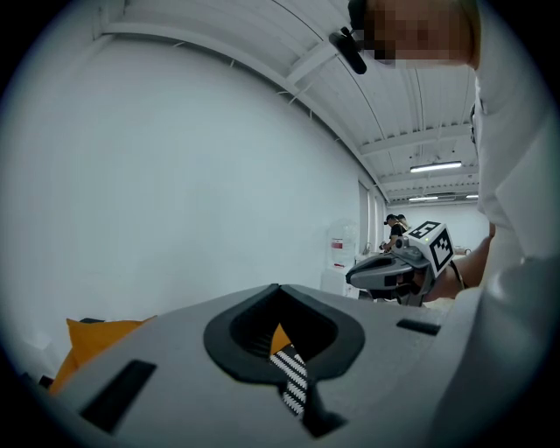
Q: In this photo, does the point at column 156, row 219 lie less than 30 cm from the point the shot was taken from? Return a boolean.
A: false
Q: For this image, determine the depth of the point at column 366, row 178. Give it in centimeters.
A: Depth: 292.7 cm.
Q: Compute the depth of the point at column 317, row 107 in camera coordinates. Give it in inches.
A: 50.6 in, roughly.
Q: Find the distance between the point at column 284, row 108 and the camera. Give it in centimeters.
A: 120.6 cm or so.
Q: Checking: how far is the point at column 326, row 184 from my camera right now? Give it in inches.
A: About 63.3 in from the camera.
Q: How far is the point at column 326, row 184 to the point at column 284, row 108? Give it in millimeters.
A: About 1028 mm apart.
